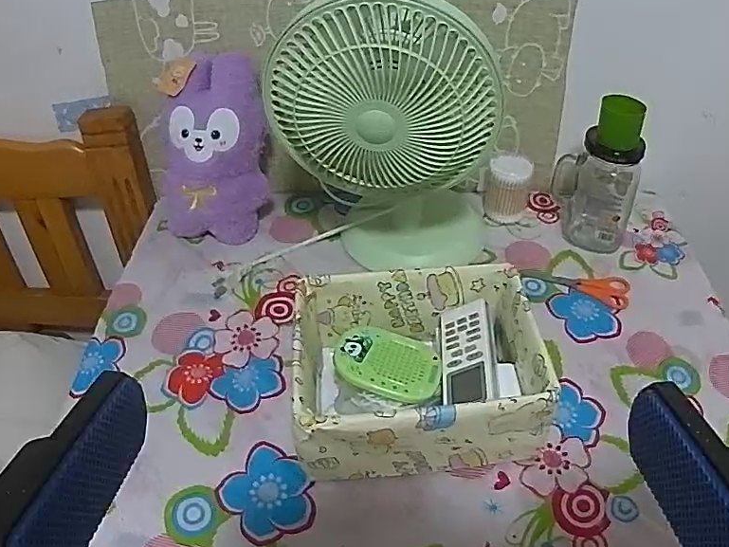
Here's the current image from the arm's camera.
distance between the purple plush toy at (215,191) and the green fan at (384,88) (inches) ... 11.4
true length of the purple plush toy at (215,191) (inches) ... 8.9
further back: the box at (468,434) or the green fan at (384,88) ... green fan
